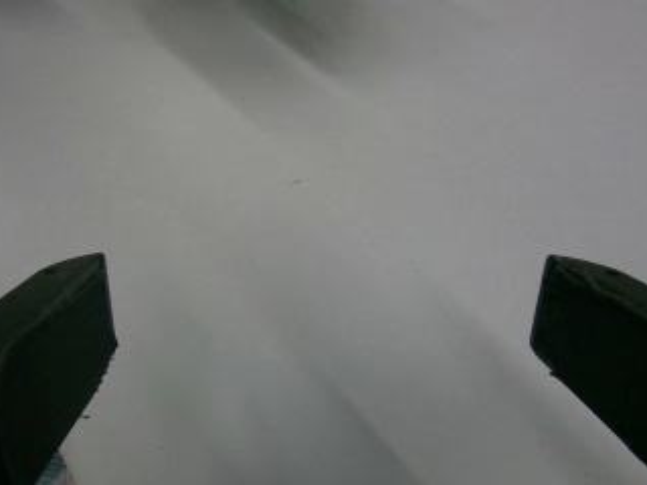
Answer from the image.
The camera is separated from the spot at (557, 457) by 13cm.
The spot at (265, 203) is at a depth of 18cm.
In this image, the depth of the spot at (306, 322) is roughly 15cm.
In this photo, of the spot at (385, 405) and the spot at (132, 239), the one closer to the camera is the spot at (385, 405).
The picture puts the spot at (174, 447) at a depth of 12cm.
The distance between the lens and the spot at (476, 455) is 13cm.
